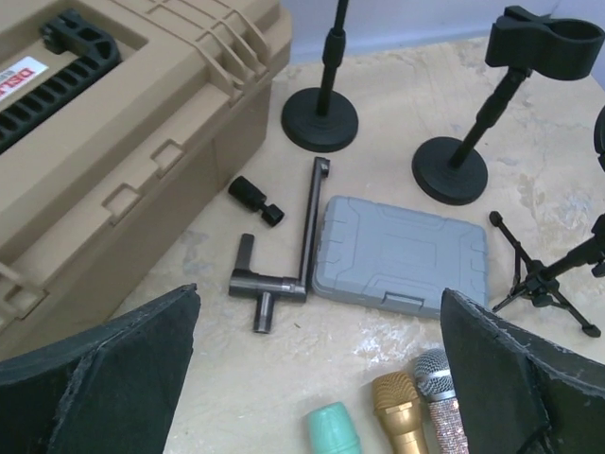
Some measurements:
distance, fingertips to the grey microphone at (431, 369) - 0.303 meters
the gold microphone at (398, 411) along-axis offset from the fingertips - 0.046 meters
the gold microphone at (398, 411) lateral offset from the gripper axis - right: 0.062 meters
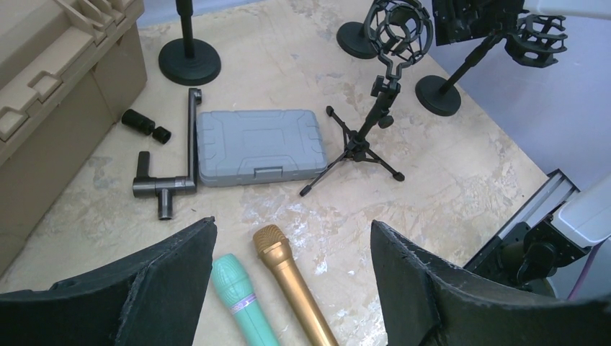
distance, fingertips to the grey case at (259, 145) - 0.345 meters
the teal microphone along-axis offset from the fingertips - 0.075 meters
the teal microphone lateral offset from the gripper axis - left: 0.089 meters
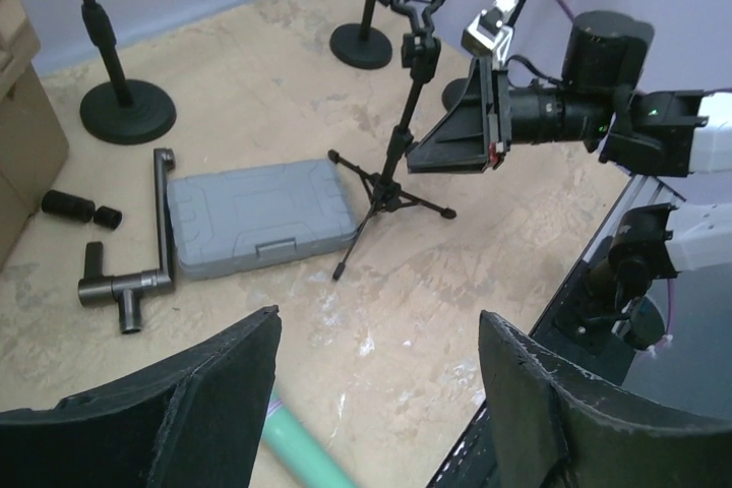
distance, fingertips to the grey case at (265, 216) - 0.380 meters
